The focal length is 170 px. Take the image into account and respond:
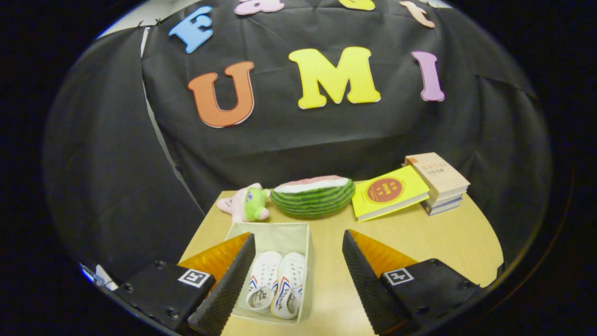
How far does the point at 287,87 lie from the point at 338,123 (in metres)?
0.229

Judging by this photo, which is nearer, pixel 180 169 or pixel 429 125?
pixel 429 125

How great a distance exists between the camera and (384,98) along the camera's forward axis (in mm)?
517

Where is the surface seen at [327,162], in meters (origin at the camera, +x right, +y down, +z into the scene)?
(0.110, -0.023, 0.644)

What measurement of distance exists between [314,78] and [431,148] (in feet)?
1.971

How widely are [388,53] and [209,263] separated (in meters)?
0.759

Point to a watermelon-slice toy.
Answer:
(313,196)

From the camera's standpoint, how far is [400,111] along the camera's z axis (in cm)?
53.3

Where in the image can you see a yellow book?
[389,191]

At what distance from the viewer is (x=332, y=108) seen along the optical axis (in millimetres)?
550

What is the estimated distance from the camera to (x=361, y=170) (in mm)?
655

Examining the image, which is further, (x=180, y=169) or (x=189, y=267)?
(x=180, y=169)

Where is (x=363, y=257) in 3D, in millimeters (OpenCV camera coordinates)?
(44, 69, 94)

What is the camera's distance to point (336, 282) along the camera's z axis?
247 millimetres

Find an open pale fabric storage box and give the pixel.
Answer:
(283, 235)

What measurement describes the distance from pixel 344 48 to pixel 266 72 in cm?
29.3

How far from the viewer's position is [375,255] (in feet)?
0.311

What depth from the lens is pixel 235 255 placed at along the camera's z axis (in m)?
0.100

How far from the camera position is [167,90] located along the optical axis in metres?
0.498

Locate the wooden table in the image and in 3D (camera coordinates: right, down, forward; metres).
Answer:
(432, 240), at (0.315, 0.195, 0.271)

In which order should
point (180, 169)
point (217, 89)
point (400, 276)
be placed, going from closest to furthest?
point (400, 276) → point (217, 89) → point (180, 169)
